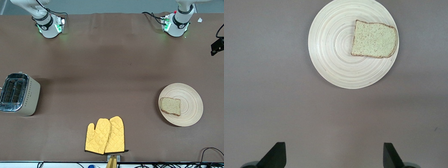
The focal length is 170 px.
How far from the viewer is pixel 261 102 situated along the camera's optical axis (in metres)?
0.659

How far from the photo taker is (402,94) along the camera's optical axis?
60.6 cm

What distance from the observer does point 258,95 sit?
2.146ft

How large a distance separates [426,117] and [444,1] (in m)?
0.412

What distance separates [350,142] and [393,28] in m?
0.449

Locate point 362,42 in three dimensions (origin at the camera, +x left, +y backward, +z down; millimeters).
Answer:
(-90, -555, -137)

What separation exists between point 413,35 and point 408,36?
15mm

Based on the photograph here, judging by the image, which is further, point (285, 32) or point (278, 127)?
point (278, 127)

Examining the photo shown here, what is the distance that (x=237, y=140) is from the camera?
696 mm

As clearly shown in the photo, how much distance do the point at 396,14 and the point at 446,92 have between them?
1.115ft

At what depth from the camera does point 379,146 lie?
646 mm

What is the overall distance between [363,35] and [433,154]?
54.5 centimetres

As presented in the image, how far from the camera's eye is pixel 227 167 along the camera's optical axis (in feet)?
2.371

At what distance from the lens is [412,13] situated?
1.831 feet

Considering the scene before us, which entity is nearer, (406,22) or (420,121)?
(406,22)

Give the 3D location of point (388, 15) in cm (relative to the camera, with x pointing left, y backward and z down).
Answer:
(-16.8, -52.3, -21.9)

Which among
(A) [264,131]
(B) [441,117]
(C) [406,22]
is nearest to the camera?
(C) [406,22]

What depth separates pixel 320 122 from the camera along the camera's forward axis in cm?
65.1

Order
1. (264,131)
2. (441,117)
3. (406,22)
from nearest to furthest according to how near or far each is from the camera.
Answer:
(406,22) < (441,117) < (264,131)

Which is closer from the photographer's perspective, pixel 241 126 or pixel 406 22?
pixel 406 22

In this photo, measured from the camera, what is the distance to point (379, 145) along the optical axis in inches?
25.45

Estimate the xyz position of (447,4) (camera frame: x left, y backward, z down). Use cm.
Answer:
(-37.5, -54.2, -26.8)

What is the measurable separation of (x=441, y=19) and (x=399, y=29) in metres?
0.142
